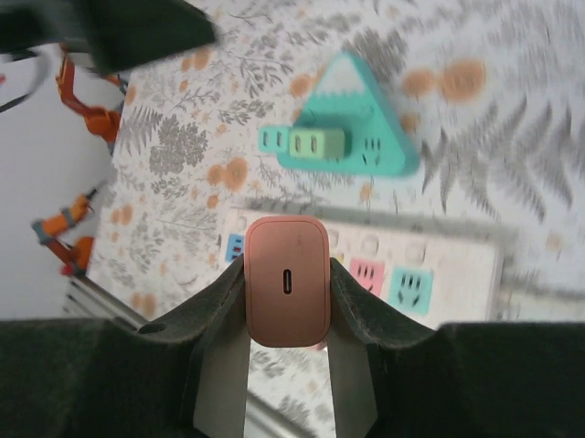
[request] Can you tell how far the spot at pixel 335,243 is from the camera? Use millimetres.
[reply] approximately 347 millimetres
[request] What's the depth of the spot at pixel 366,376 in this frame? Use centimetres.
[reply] approximately 6.5 centimetres
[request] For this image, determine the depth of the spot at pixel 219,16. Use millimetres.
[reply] approximately 556 millimetres
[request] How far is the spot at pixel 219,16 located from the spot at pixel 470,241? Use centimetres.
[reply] approximately 50.1 centimetres
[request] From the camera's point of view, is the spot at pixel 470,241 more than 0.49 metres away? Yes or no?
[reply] no
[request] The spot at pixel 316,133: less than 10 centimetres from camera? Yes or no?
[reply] no
